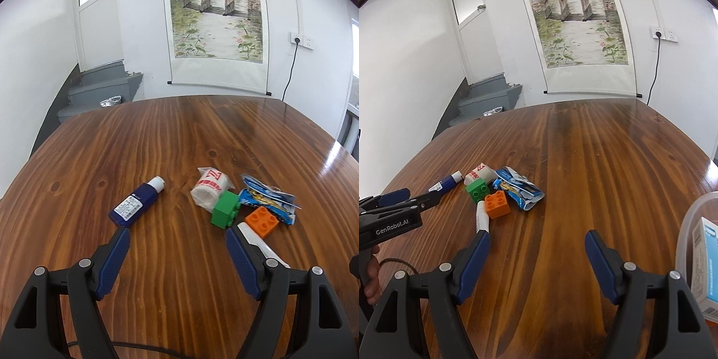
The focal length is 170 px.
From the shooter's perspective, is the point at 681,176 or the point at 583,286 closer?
the point at 583,286

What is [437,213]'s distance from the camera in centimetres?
27.1

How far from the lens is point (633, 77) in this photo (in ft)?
2.75

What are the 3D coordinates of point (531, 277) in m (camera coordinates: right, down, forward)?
(-0.007, 0.102, 0.157)

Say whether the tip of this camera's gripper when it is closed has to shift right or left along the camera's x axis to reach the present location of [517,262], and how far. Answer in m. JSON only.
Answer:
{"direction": "left", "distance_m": 0.024}

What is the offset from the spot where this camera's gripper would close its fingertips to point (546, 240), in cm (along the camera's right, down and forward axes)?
(0.9, 2.8, 6.4)

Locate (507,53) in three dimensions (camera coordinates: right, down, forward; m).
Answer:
(-0.283, -1.192, 1.261)

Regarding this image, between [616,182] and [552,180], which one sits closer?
[616,182]

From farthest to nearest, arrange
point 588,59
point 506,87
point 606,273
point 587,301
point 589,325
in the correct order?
point 506,87
point 588,59
point 587,301
point 589,325
point 606,273

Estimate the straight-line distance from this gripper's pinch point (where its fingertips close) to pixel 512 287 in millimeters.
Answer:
78

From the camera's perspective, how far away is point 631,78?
0.85 metres

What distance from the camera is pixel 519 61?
125.6 cm

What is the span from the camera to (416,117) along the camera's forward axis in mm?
1381

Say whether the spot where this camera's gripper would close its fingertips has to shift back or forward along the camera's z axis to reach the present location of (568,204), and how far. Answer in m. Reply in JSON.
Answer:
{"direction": "forward", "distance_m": 0.101}

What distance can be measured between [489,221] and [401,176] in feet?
1.64

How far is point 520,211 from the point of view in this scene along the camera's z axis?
0.24 meters

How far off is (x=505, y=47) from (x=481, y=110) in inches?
28.56

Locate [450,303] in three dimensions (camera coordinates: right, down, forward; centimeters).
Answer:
(-3.5, 4.8, 4.7)

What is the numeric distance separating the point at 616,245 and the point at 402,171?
0.73 m

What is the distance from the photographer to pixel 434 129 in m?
1.63

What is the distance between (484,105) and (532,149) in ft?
4.93

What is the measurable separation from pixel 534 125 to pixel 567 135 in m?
0.14

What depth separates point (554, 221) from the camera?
0.691ft

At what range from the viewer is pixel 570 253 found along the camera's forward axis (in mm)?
170

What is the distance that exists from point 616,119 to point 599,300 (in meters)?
0.45

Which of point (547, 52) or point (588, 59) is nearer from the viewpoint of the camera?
point (588, 59)

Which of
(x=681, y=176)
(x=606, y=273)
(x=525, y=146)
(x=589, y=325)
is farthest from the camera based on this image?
(x=525, y=146)
